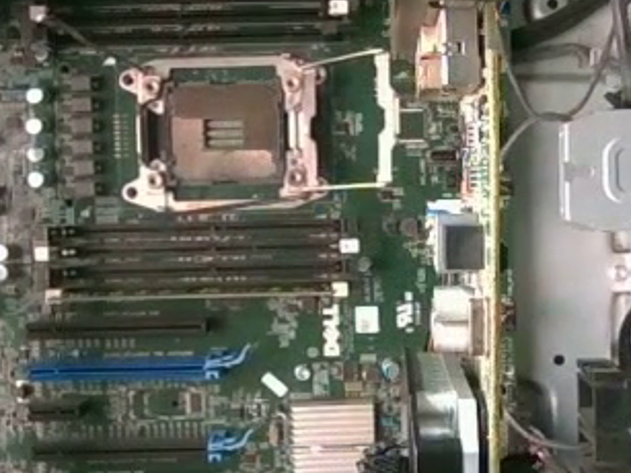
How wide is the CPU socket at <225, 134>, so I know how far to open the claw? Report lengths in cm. around 8.6 cm
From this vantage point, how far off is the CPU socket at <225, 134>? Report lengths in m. around 0.402 m
